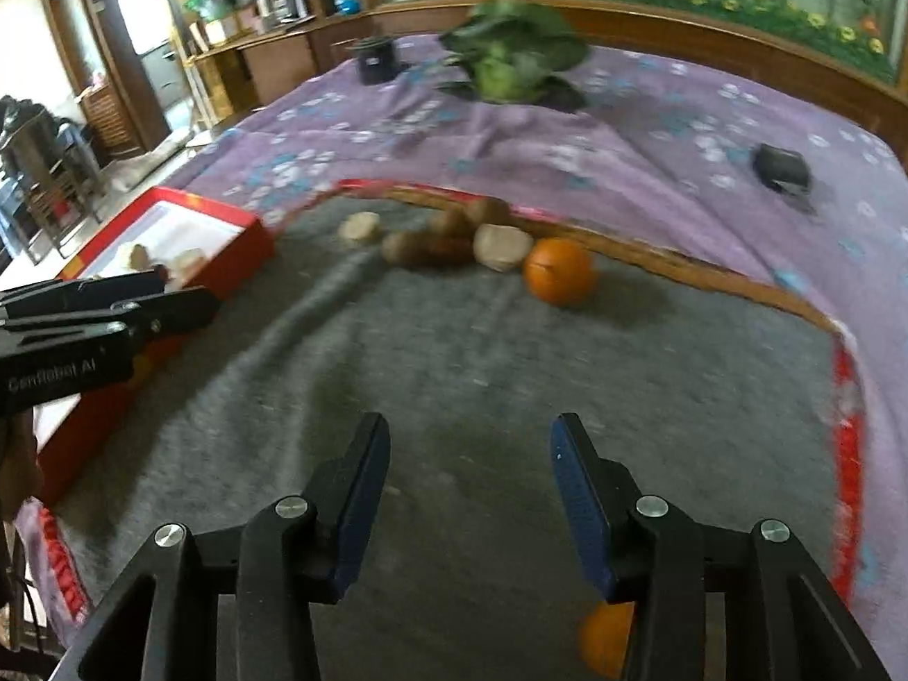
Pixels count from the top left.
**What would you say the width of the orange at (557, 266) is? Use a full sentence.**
To grasp the orange at (557, 266), the gripper must open about 1.4 inches.

